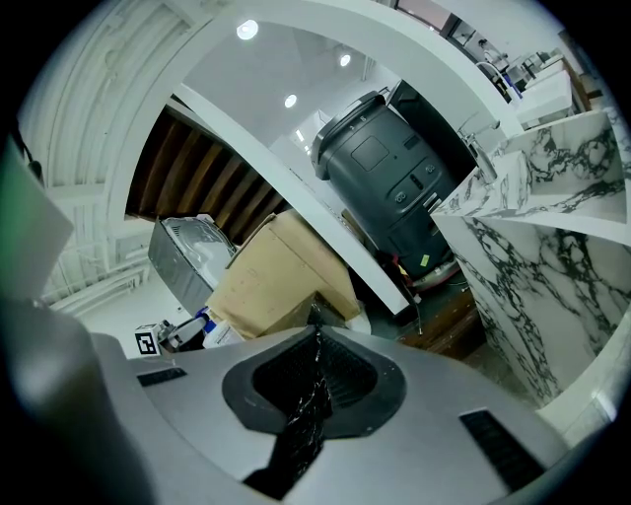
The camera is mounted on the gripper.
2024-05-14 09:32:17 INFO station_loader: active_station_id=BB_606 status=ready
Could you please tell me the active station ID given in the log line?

It is BB_606.

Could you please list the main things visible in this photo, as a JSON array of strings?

["dark grey wheeled bin", "cardboard box", "grey container", "white marble-patterned surfaces with dark veins", "faucet", "brown slatted structure", "ceiling lights", "black-and-white square marker", "grey gripper parts"]

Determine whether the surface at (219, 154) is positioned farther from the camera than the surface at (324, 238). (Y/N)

Y

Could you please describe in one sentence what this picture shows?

A tilted fisheye view past a grey gripper shows an indoor space with a dark wheeled bin, a cardboard box, white surfaces with dark marble veining and a white ceiling with lights.

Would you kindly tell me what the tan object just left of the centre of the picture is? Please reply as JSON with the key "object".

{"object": "cardboard box"}

